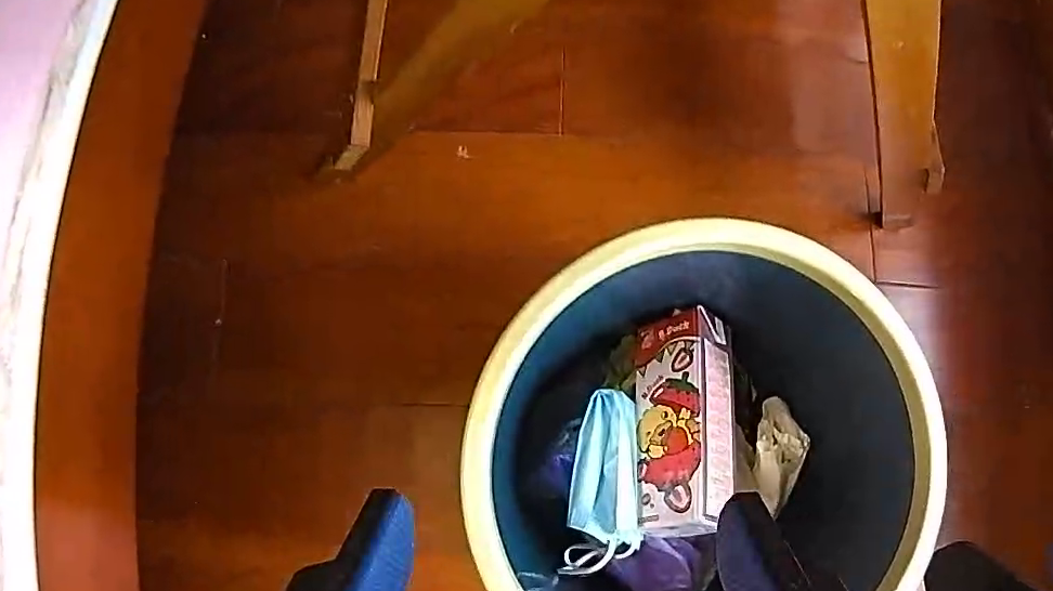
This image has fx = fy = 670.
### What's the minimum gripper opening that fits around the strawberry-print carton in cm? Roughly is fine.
5

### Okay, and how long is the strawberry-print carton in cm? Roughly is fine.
13

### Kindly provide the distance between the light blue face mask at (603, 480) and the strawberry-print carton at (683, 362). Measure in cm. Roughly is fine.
8

